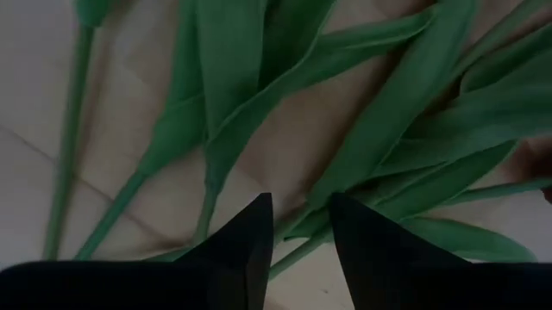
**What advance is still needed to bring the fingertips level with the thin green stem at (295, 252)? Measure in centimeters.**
0.7

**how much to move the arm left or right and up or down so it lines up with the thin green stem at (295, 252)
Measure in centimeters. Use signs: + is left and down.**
+0.3, +3.0

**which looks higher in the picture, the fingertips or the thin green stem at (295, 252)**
the fingertips

